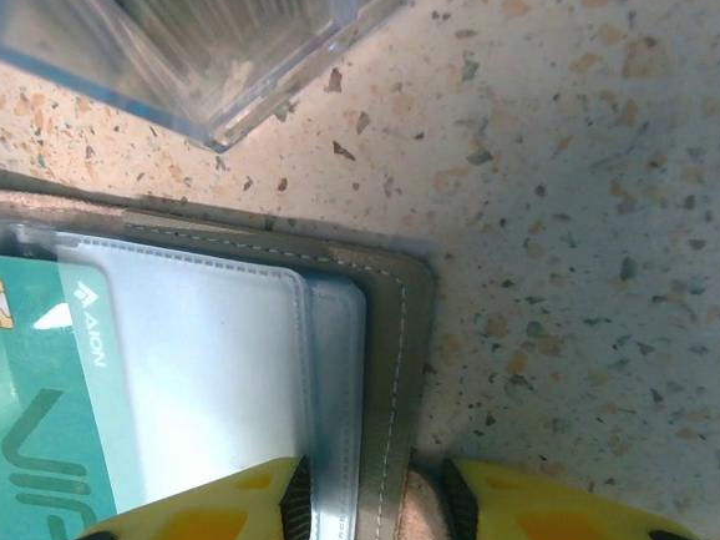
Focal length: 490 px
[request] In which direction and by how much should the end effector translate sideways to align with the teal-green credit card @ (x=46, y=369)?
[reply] Best guess: 0.069 meters left.
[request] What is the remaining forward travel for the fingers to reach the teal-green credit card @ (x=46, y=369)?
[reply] Looks like 0.016 meters.
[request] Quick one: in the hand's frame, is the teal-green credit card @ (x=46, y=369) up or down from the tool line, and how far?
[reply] 0.014 meters up in the tool frame.
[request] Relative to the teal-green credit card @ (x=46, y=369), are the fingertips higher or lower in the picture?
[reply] In the picture, the fingertips appear lower than the teal-green credit card @ (x=46, y=369).
